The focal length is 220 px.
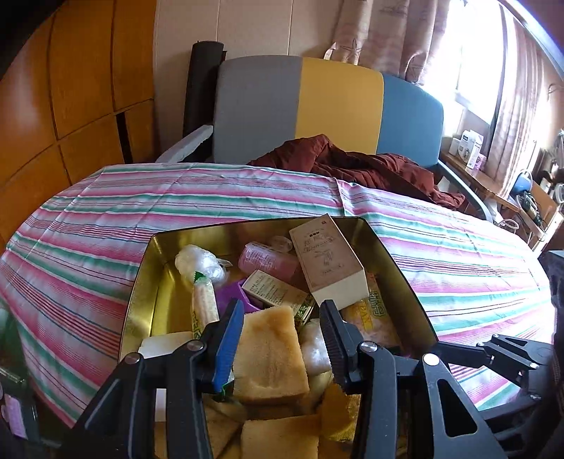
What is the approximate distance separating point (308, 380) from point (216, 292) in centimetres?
12.3

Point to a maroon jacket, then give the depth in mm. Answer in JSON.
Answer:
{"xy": [353, 162], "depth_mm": 563}

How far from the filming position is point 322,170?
21.43 inches

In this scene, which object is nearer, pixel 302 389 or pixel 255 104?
pixel 302 389

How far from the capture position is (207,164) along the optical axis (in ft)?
1.60

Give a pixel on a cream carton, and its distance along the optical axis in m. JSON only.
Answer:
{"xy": [328, 261], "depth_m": 0.199}

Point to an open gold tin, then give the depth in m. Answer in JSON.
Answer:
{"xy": [141, 290], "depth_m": 0.189}

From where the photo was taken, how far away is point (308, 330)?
0.585 ft

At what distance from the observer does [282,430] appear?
111mm

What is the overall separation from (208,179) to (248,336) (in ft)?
1.21

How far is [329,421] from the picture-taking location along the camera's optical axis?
109 mm

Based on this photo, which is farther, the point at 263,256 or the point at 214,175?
the point at 214,175

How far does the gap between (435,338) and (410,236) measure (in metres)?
0.24

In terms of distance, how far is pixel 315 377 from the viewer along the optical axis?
0.481 feet

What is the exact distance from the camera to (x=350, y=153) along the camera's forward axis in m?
0.59

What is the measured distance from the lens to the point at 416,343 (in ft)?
0.58

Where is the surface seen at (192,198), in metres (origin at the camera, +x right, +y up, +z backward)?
(-0.165, 0.092, -0.378)

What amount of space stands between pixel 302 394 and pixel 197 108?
3.760ft

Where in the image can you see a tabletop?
(88, 226)

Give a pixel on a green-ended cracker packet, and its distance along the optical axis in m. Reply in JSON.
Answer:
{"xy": [203, 304], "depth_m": 0.170}

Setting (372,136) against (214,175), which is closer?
(214,175)

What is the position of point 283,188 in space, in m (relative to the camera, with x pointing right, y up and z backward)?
(0.005, 0.117, -0.416)
